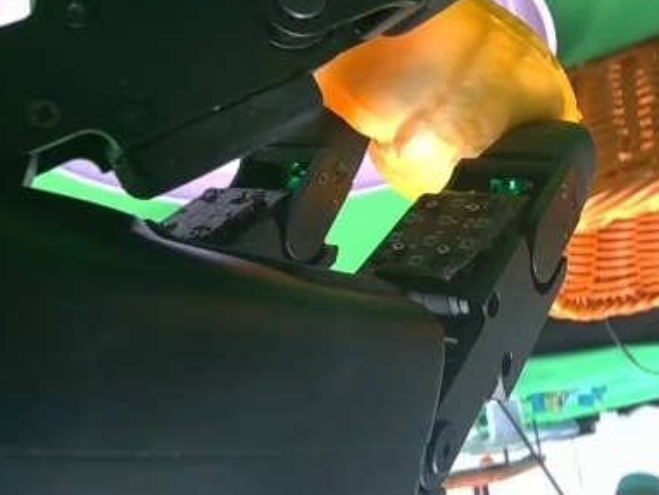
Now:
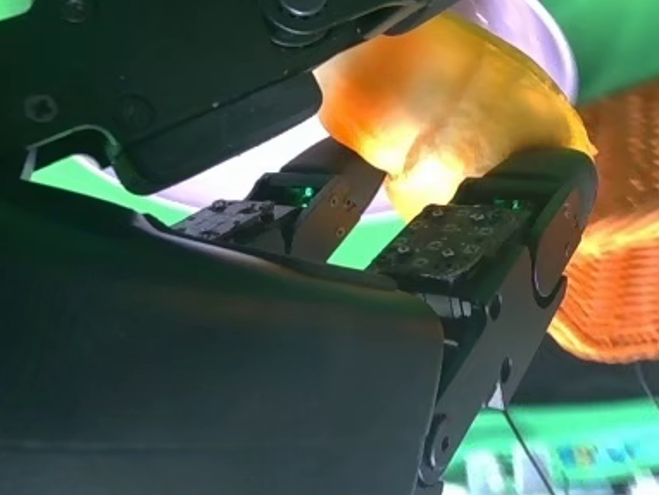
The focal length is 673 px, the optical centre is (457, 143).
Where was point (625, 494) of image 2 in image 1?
[590, 430]
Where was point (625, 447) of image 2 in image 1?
[592, 390]
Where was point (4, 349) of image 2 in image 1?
on the gripper
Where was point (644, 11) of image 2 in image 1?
out of view
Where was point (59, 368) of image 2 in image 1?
on the gripper
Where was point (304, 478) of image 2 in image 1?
on the gripper
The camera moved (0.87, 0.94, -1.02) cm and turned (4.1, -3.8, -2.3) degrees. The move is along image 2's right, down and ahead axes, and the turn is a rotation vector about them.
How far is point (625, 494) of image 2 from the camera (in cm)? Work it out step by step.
Match in image 1: (590, 430)
Lens distortion: small
With the camera's turn undone = (590, 430) rotated by (-4.1, 3.8, 2.3) degrees = (629, 500)
Parallax in y = 500 - 494 = 6 px, too small to triangulate
Depth ≈ 169.6 cm
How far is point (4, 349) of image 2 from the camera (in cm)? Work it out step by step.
Match in image 1: it moves with the camera, so can't triangulate
Depth ≈ 4.8 cm
